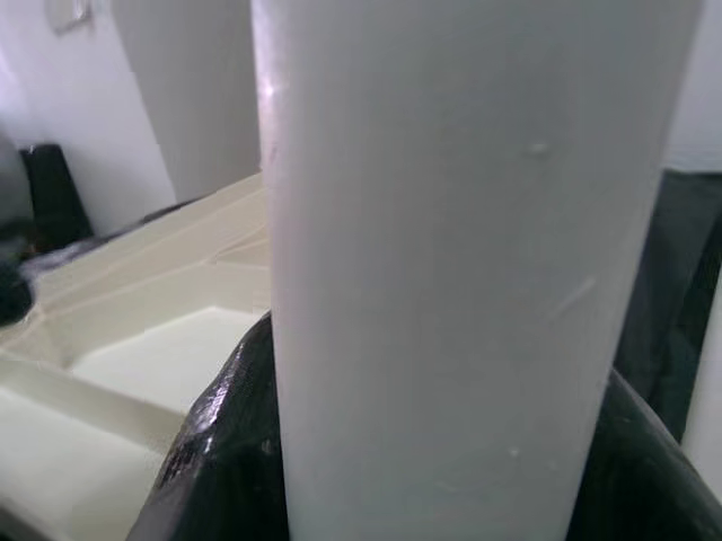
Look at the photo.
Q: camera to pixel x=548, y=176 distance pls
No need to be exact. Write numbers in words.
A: Forty-eight millimetres
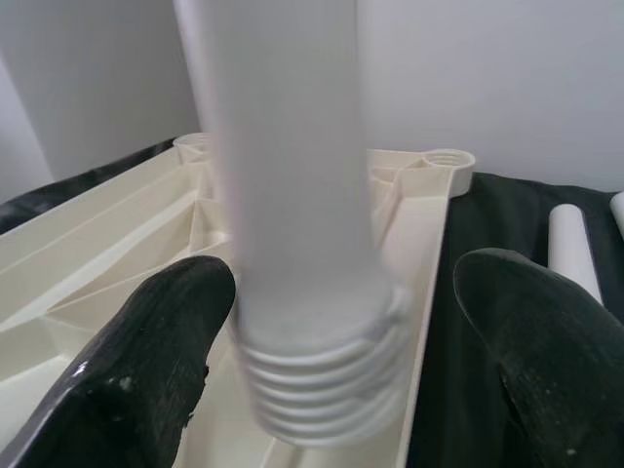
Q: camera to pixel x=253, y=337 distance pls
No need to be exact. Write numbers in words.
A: Ninety-one millimetres
